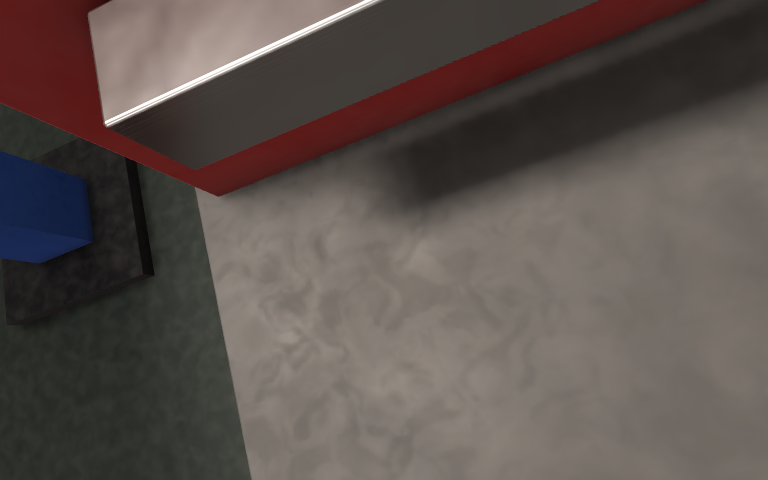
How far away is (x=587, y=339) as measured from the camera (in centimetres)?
29.3

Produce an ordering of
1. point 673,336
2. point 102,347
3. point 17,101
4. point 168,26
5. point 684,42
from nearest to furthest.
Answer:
point 168,26 < point 17,101 < point 673,336 < point 684,42 < point 102,347

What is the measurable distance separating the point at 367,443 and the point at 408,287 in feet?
0.356

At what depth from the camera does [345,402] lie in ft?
1.071

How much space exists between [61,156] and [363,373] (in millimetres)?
1705

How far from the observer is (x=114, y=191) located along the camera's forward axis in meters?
1.506

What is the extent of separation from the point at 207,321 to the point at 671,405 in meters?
1.320

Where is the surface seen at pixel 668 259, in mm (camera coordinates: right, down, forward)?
(174, 12, 288)

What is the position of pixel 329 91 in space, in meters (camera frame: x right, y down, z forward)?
(-0.021, -0.057, 0.180)

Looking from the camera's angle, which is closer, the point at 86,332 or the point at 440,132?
the point at 440,132

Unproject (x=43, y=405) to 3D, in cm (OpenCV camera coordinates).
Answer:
(-108.3, 52.6, 149.6)

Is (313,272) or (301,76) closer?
(301,76)

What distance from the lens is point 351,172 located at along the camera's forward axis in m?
0.355

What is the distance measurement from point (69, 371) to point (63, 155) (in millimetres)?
715

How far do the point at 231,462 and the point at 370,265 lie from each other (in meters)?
1.198

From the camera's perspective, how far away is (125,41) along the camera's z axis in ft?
0.548

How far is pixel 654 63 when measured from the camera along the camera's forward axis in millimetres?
310

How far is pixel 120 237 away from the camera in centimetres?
146.7

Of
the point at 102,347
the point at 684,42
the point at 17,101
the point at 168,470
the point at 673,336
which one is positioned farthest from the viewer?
the point at 102,347

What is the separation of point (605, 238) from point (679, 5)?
15.8 centimetres

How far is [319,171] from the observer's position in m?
0.363

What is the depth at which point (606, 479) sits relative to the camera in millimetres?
277

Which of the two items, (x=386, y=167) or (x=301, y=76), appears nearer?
(x=301, y=76)
